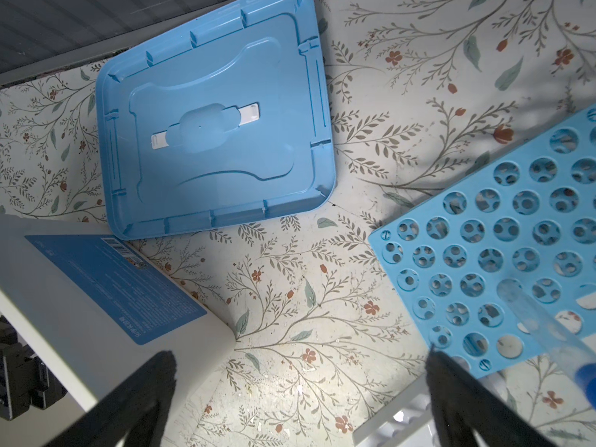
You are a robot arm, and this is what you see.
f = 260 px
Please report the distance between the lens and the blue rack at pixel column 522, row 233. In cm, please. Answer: About 19 centimetres from the camera.
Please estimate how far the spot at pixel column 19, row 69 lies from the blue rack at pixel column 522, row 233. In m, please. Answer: Roughly 0.80 metres in a straight line.
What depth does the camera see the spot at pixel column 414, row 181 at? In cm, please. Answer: The depth is 26 centimetres.
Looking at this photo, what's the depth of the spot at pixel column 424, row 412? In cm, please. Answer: I'd estimate 23 centimetres.
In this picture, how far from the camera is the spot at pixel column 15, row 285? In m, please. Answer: Its depth is about 0.20 metres.
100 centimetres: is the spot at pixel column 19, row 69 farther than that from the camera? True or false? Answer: False.
